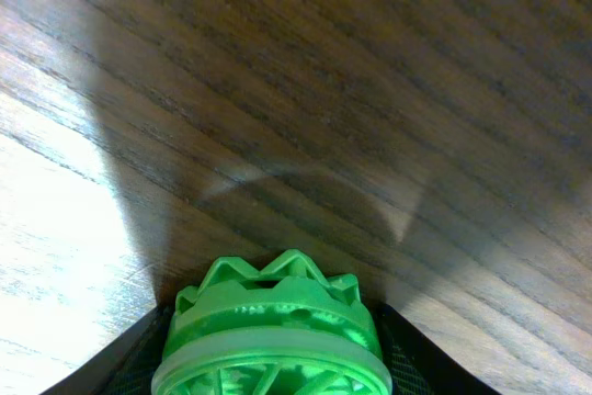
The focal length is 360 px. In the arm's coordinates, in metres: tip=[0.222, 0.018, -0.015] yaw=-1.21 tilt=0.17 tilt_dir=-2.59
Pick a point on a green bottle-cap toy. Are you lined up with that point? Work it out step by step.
Green bottle-cap toy: at (271, 333)
Going straight down, the gripper lands at: (262, 316)
Error right in the picture ≈ 0.001 m
Error up in the picture ≈ 0.023 m, ignoring height (the point only appears below the landing spot because of the viewpoint)
Picture right, in the arm's axes = (cos(yaw), sin(yaw)) = (cos(-1.21), sin(-1.21)) = (0.353, -0.936)
Picture up, in the arm's axes = (-sin(yaw), cos(yaw)) = (0.936, 0.353)
Move = error right × picture right + error up × picture up = 0.001 × (0.353, -0.936) + 0.023 × (0.936, 0.353) = (0.022, 0.007) m
Goal = tip + move = (0.222, 0.018) + (0.022, 0.007) = (0.244, 0.025) m
Distance to move = √(0.022² + 0.007²) = 0.023 m
Lined up (within 0.02 m)? 0.023 ≥ 0.02, so no
